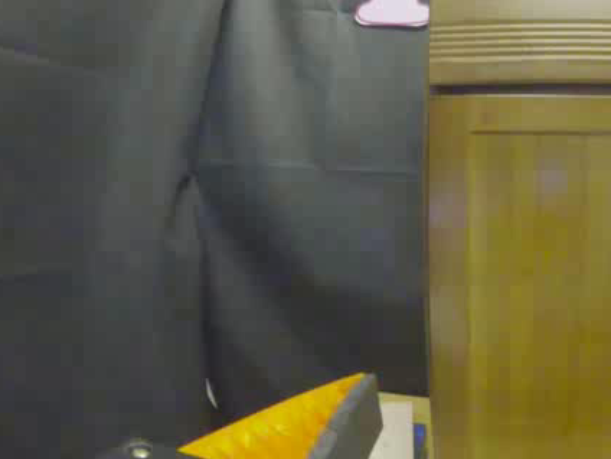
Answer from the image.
(1) Need depth of the surface at (173, 204) from the camera. In cm, please. Just the number.
Solution: 98
(2) Tell me which of the surface at (505, 283) and the surface at (362, 87) sits nearer to the lens.
Solution: surface at (505, 283)
(3) Work out how far the surface at (526, 455) is from the camera's viewpoint. In cm, please. Just the number.
Solution: 38
(4) What's the length of the vector from the surface at (526, 455) to the surface at (273, 240), in cm? Just the number.
Solution: 75
(5) Could you check if the surface at (248, 51) is closer to the camera than 200 centimetres?
Solution: yes
(6) What's the depth to the surface at (273, 240), in cm? Just the number.
Solution: 105
(7) Give the 3D distance separating the surface at (479, 77) and the surface at (173, 204). In cm, please. Just the number.
Solution: 78
(8) I'd like to know the distance between the surface at (248, 51) and the surface at (362, 87). In cm, please. Just the number.
Solution: 31
